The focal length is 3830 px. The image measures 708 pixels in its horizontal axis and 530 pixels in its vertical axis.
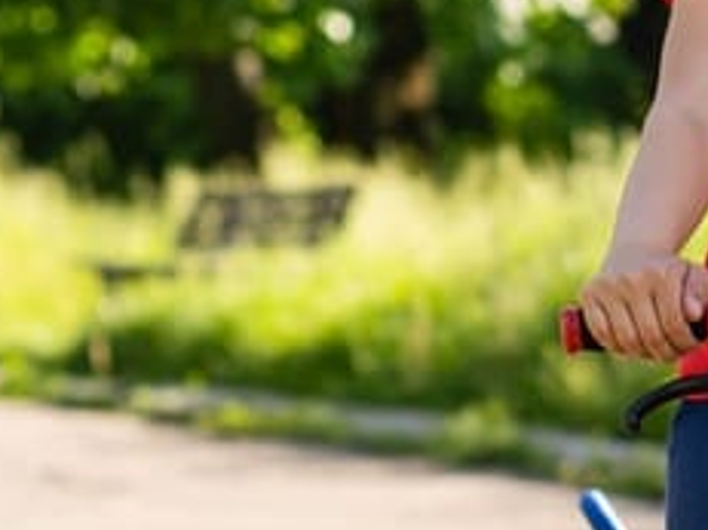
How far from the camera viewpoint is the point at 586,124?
27.9 m

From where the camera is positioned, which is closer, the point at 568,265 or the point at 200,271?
the point at 568,265

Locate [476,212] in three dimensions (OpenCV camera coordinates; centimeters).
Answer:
(49, -21, 1515)

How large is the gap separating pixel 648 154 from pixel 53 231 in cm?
1638

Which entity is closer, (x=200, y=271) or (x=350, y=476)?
(x=350, y=476)

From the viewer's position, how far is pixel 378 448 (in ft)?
38.7

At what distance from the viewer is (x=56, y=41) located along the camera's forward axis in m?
21.4

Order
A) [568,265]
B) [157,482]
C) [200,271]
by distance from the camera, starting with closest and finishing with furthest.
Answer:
[157,482] < [568,265] < [200,271]

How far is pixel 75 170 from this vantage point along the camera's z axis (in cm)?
2792

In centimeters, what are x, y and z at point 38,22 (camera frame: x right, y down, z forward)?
(-173, -133, 2101)

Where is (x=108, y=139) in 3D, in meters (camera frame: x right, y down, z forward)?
(-2.05, -1.05, 32.10)

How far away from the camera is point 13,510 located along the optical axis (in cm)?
1012

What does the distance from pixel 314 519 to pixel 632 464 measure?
1.09 meters

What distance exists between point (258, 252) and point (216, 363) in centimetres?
146

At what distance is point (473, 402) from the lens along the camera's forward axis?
12.3 metres

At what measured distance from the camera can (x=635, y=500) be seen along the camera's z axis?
1023cm

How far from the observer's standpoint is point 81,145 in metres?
31.3

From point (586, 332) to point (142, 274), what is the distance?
41.9 ft

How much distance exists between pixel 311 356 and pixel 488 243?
859 mm

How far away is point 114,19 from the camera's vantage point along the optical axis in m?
19.9

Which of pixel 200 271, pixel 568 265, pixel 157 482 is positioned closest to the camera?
pixel 157 482

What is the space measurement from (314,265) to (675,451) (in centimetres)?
1150
